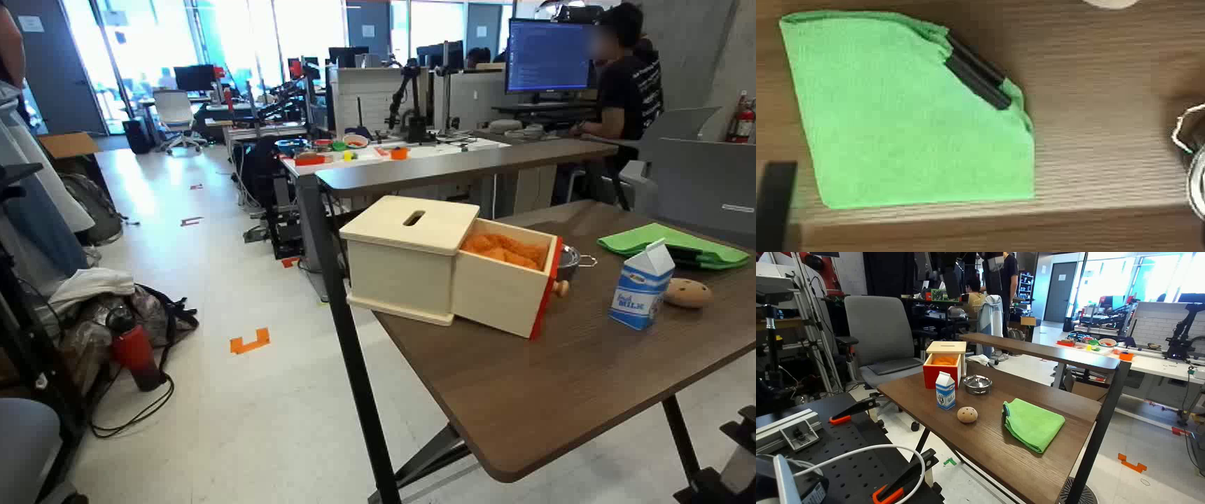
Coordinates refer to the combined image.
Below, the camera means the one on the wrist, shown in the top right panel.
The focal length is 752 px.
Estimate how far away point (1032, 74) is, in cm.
48.7
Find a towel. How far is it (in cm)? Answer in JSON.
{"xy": [901, 127], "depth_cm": 50.3}
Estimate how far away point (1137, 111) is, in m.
0.494
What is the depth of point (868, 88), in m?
0.489
